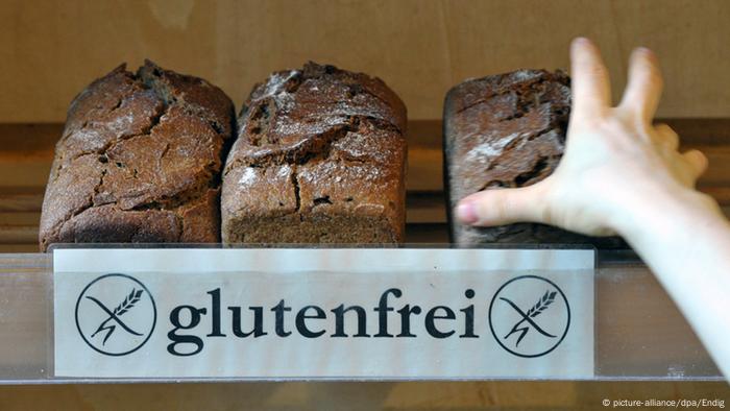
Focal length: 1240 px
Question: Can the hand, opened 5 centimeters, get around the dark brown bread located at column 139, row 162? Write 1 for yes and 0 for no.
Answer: 0

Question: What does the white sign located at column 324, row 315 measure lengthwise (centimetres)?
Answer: 29.1

